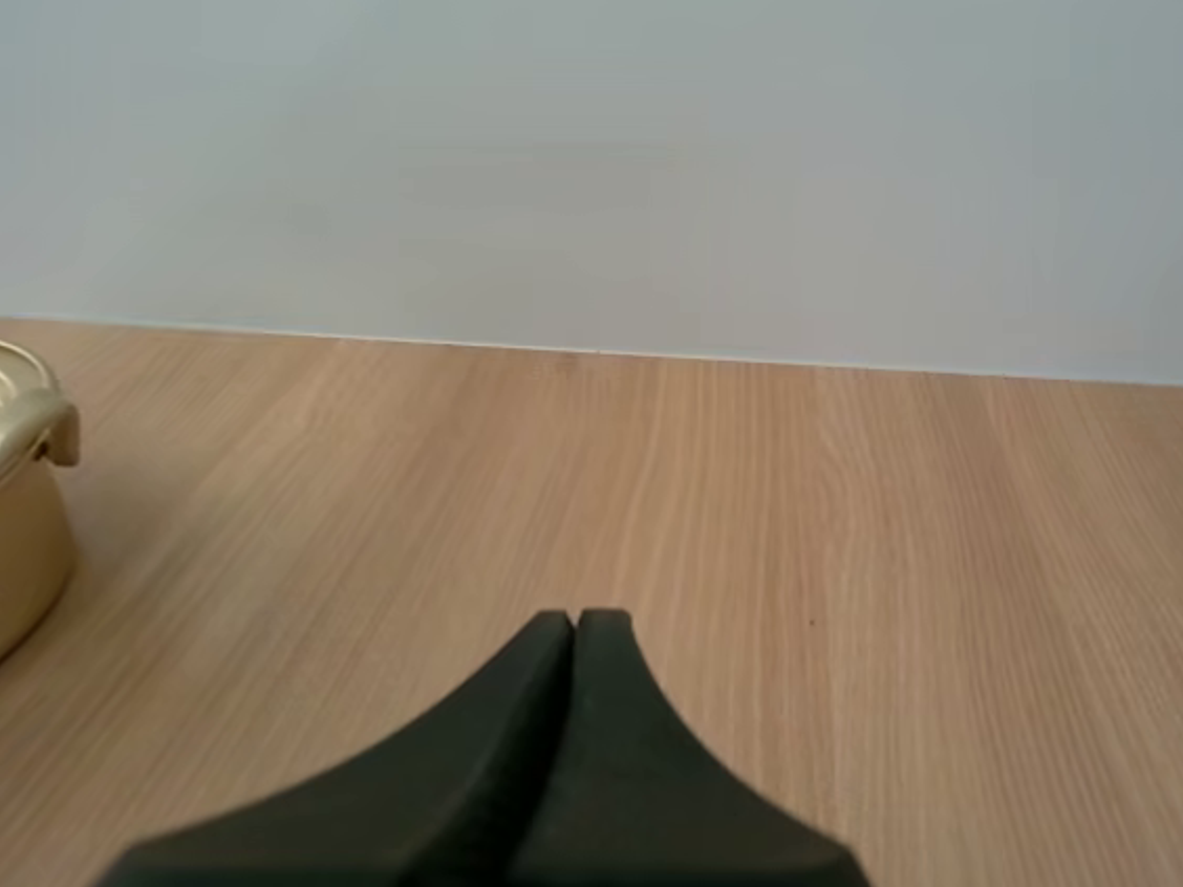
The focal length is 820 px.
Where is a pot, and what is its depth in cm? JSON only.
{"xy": [19, 510], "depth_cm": 25.2}
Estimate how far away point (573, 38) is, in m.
0.355
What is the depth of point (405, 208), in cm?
41.1
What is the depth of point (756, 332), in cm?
42.8
